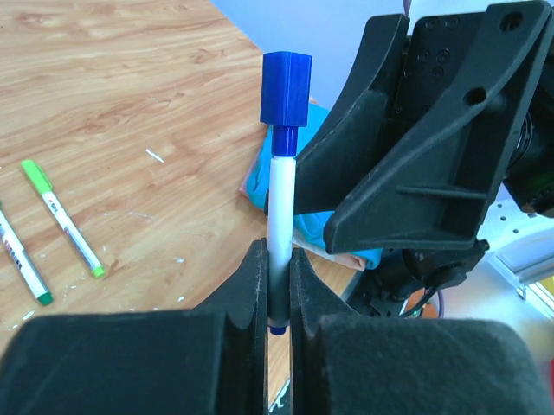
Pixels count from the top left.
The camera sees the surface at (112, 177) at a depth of 37.9 cm.
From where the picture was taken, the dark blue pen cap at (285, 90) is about 10.7 cm away.
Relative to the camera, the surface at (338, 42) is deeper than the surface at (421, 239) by 52.3 cm.
